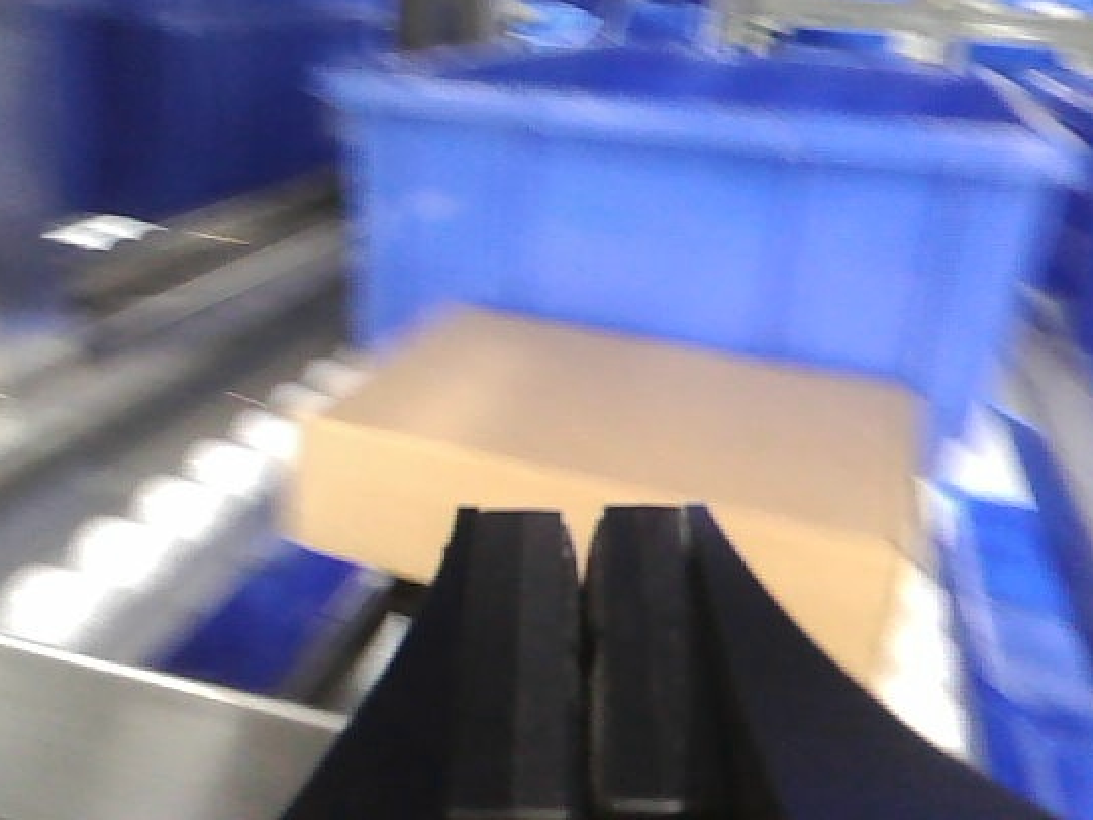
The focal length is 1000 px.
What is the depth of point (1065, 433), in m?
0.518
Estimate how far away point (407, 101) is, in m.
0.496
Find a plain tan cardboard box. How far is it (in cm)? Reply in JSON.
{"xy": [498, 411], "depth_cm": 38.3}
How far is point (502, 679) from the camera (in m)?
0.083
